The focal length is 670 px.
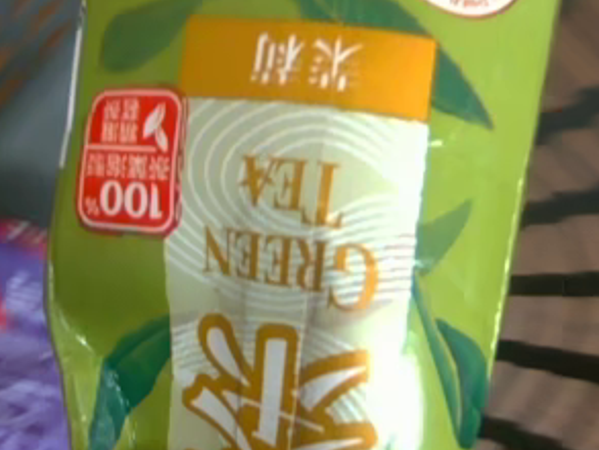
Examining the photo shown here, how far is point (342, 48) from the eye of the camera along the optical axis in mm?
66

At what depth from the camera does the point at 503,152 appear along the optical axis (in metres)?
0.070

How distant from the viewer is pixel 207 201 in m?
0.066

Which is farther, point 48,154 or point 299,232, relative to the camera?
point 48,154

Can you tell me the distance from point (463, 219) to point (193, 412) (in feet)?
0.110

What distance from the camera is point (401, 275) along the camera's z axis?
0.218 ft

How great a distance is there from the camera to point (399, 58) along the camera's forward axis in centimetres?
6.7

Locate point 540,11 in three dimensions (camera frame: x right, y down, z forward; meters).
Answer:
(0.025, -0.022, 0.072)

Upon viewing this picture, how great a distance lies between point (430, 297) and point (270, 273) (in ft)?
0.053

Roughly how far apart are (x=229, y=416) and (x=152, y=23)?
0.040 metres

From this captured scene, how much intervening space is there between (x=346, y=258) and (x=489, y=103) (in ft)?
0.071

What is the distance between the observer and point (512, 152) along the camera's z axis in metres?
0.071

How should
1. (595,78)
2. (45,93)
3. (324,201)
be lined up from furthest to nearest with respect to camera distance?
1. (45,93)
2. (595,78)
3. (324,201)

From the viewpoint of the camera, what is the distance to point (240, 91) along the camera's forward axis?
0.215ft

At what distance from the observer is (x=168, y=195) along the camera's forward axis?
0.067 meters

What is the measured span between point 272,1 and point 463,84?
2.1 cm

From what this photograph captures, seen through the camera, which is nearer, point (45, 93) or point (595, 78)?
point (595, 78)

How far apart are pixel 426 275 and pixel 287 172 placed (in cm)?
1.7

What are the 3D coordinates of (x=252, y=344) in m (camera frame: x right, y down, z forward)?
(-0.005, 0.012, 0.066)

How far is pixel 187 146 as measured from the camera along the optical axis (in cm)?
6.6

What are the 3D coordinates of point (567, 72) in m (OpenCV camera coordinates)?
(0.078, -0.045, 0.205)

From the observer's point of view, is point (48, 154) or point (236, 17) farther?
point (48, 154)

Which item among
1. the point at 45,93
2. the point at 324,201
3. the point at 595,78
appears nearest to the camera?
the point at 324,201
